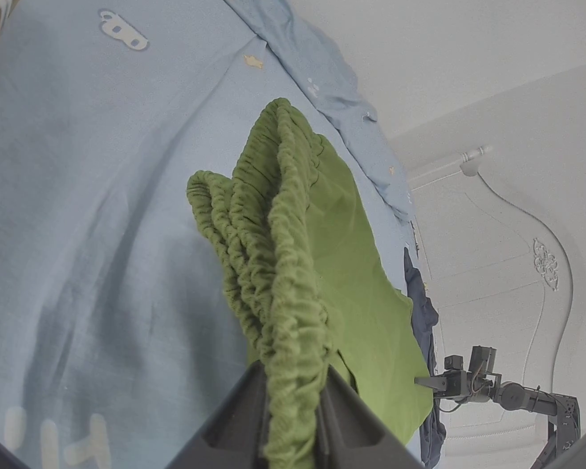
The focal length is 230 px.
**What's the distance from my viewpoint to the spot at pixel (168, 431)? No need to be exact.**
8 cm

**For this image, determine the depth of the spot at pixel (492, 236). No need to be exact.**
84 cm

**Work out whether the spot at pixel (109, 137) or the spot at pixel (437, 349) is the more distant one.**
The spot at pixel (437, 349)

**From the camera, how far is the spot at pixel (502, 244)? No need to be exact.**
79 cm

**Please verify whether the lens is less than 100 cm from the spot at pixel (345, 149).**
Yes

